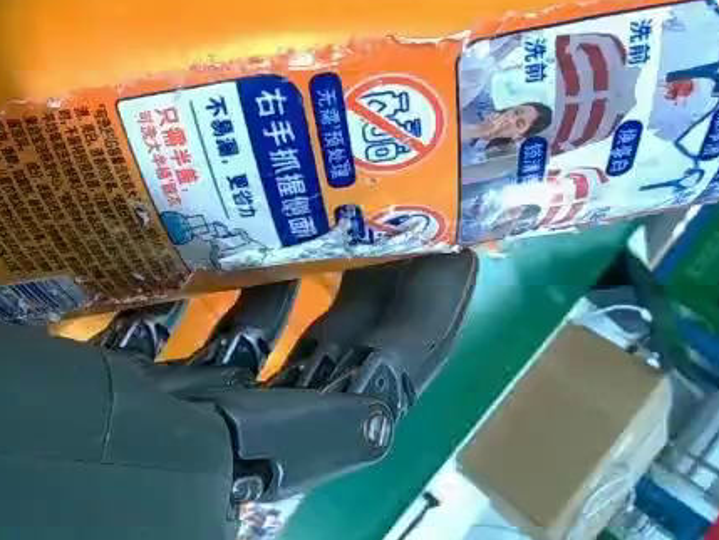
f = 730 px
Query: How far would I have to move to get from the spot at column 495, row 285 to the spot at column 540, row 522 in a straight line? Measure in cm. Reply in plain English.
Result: Straight-line distance, the spot at column 495, row 285 to the spot at column 540, row 522: 26.1 cm.
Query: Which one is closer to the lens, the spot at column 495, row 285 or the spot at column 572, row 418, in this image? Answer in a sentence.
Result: Comparing how far the spot at column 495, row 285 and the spot at column 572, row 418 are from the camera, the nearer is the spot at column 495, row 285.
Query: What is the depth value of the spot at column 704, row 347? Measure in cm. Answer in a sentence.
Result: The camera is separated from the spot at column 704, row 347 by 238.3 cm.
